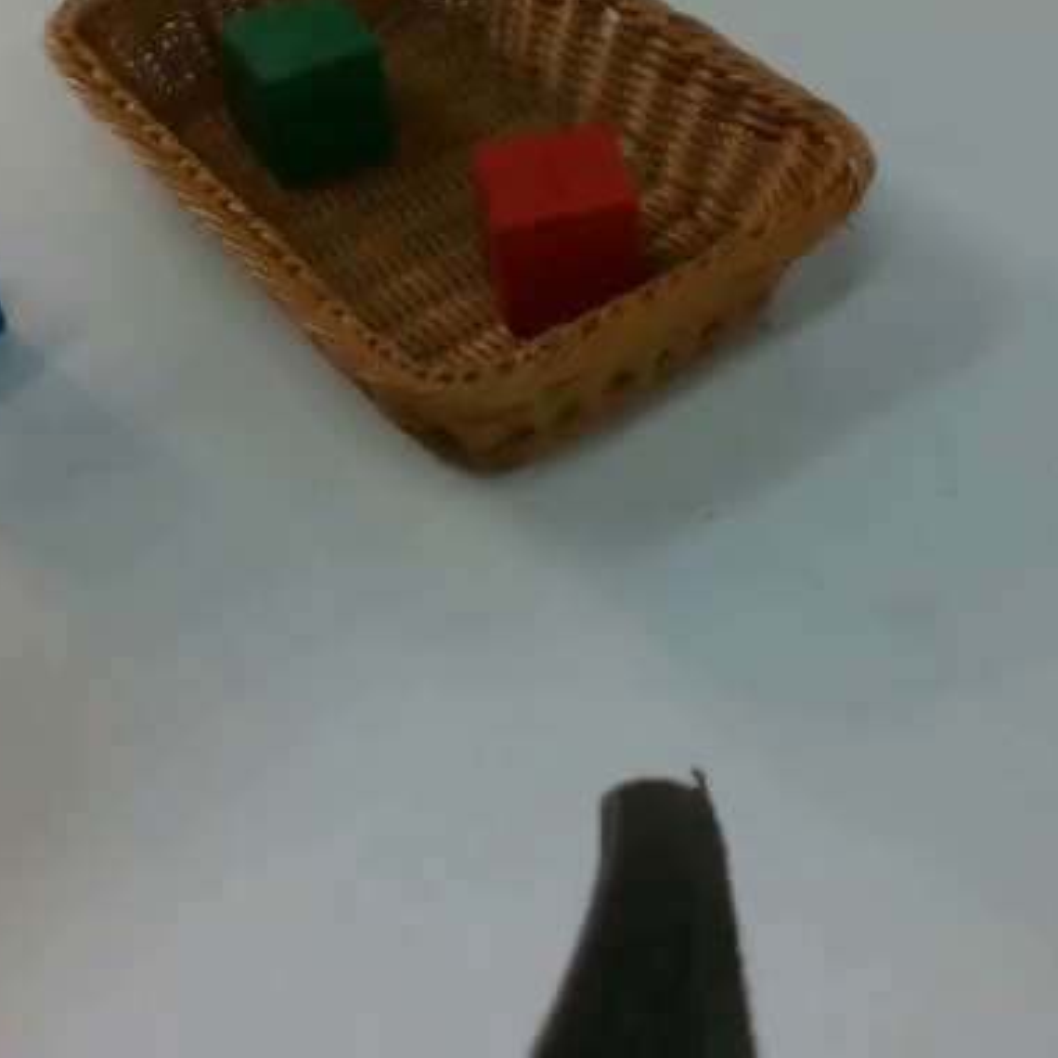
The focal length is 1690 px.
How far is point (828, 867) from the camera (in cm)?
46.1
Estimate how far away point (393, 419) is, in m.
0.587
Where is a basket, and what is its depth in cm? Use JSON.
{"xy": [510, 34], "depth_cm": 70.1}
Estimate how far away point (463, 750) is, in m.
0.494
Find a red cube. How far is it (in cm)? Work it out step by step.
Pixel: (555, 193)
Edges: (483, 244), (638, 213)
Span in pixels = sqrt((638 - 483)^2 + (244 - 213)^2) = 158 px
Actual span: about 5.3 cm
Distance = focal length * actual span / span in pixels = 1690 * 5.3 / 158 = 56.7 cm
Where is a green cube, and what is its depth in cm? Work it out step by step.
Pixel: (302, 57)
Edges: (282, 1), (335, 177)
Span in pixels = sqrt((335 - 282)^2 + (177 - 1)^2) = 184 px
Actual span: about 7.0 cm
Distance = focal length * actual span / span in pixels = 1690 * 7.0 / 184 = 64.3 cm
